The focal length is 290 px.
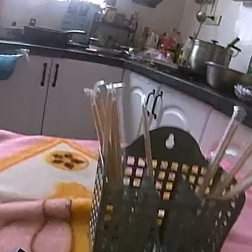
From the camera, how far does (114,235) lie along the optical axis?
31.2 centimetres

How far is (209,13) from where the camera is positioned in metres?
1.888

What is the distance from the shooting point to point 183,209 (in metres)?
0.316

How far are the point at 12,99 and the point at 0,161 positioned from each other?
1.060 meters

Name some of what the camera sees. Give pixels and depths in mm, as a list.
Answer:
- dark green perforated utensil holder (161,222): 332 mm

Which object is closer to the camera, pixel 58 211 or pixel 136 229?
pixel 136 229

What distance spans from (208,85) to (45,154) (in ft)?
2.532

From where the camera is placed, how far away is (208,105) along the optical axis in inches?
37.32

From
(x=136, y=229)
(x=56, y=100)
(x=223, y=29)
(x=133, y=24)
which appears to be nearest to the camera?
(x=136, y=229)

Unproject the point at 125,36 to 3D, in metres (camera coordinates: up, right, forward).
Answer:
(0.660, -0.008, 2.064)

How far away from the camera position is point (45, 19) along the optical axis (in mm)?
1922

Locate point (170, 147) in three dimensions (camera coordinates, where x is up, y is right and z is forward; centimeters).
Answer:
(-2.7, 5.7, 36.9)

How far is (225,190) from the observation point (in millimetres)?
356

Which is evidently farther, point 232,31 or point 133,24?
point 133,24

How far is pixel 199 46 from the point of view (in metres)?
1.431

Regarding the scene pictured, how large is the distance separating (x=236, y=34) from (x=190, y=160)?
1.518 m

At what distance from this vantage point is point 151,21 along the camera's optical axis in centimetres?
214.4

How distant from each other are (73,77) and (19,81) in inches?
11.86
